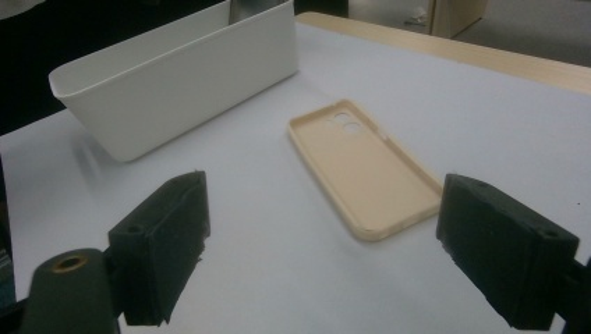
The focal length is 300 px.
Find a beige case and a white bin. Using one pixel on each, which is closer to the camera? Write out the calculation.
Beige case: pixel (385, 192), depth ≈ 24.9 cm
White bin: pixel (151, 86), depth ≈ 30.4 cm
Comparison: 24.9 < 30.4
Answer: beige case
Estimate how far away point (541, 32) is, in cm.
172.3
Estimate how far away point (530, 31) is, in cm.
175.1
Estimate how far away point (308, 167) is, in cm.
28.7
